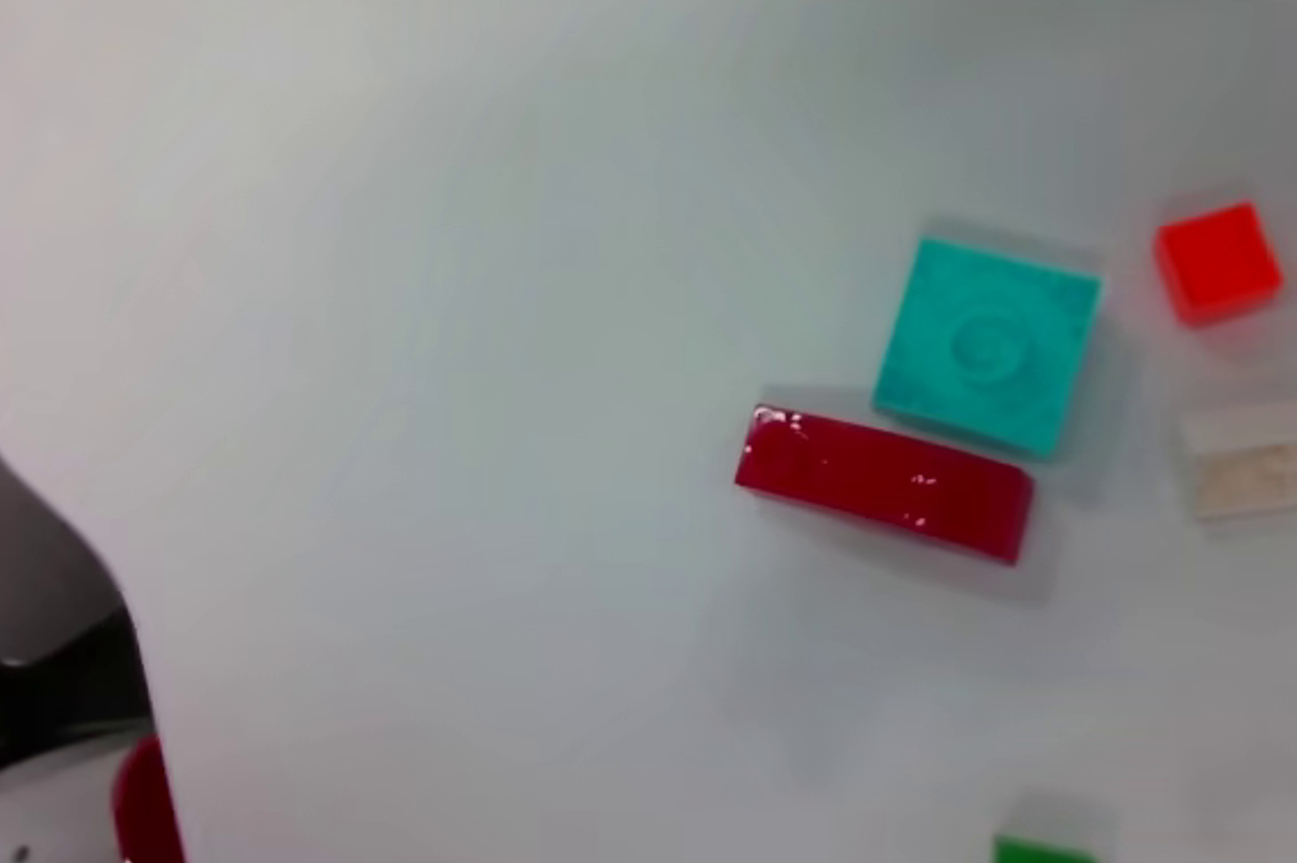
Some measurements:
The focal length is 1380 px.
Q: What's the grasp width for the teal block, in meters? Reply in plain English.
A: About 0.032 m across.
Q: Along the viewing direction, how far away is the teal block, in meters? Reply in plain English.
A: That's 0.239 m.
